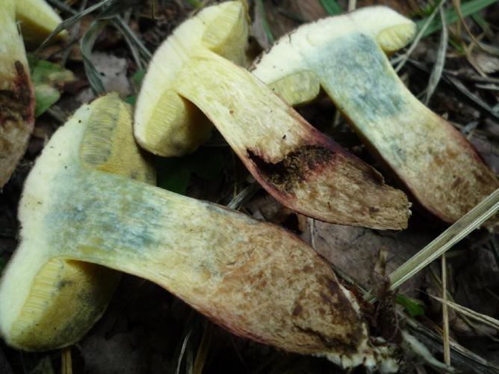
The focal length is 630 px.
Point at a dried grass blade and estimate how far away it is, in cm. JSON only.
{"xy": [444, 241], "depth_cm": 15.0}
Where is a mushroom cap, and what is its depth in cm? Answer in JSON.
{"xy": [319, 40], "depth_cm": 16.2}
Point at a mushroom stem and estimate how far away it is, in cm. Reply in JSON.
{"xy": [191, 258], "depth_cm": 13.5}
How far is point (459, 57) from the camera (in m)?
0.200
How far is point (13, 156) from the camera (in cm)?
15.5
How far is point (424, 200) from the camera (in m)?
0.154
